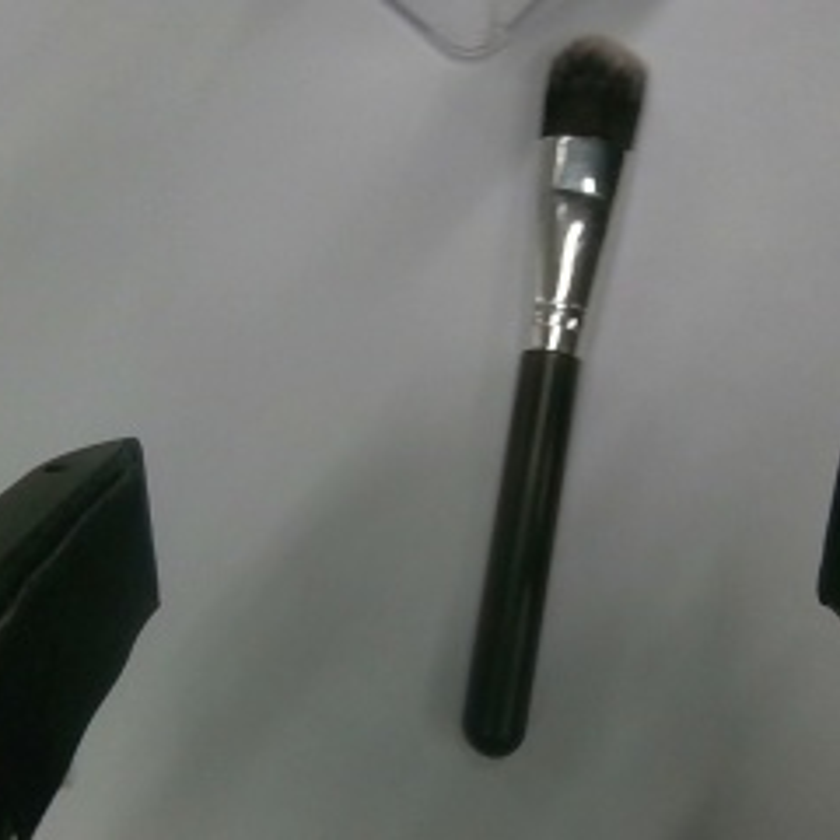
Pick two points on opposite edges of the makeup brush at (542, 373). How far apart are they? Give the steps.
Physical size ≈ 13.8 cm
Opposite edges: (473, 746), (603, 44)
Size in pixels = √((603 - 473)² + (746 - 44)²) = 714 px
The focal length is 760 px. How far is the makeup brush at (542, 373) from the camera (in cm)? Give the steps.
Depth = focal length · physical size / size in pixels = 760 · 13.8 / 714 = 14.7 cm
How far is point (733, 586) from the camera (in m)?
0.145
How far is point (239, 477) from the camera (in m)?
0.152
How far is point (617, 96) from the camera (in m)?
0.150
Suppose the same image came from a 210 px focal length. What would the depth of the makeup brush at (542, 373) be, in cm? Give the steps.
Depth = focal length · physical size / size in pixels = 210 · 13.8 / 714 = 4.1 cm
